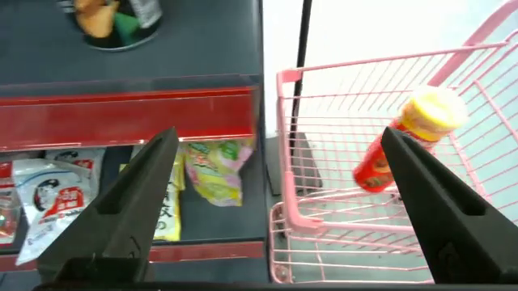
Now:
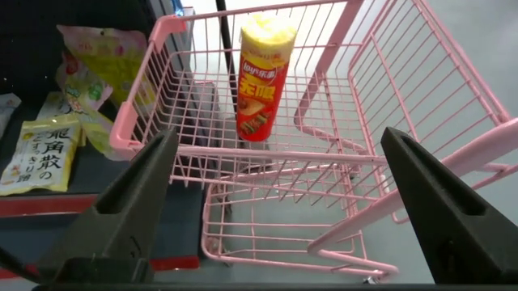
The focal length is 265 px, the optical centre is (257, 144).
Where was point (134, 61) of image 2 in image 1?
hidden
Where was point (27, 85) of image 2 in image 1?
hidden
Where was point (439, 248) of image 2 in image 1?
on the gripper
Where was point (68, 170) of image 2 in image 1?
[178, 218]
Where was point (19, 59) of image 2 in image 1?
hidden
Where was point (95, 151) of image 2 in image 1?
[197, 195]
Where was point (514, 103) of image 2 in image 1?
out of view
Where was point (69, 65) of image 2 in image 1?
hidden
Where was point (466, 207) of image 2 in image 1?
on the gripper
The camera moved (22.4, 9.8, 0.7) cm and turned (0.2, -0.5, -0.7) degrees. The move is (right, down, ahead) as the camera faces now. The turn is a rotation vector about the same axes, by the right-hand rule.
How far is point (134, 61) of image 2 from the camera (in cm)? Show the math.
Match in image 1: hidden, so can't triangulate
Estimated depth: about 52.4 cm
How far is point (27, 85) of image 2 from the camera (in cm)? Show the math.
Match in image 1: hidden, so can't triangulate
Estimated depth: about 64.5 cm
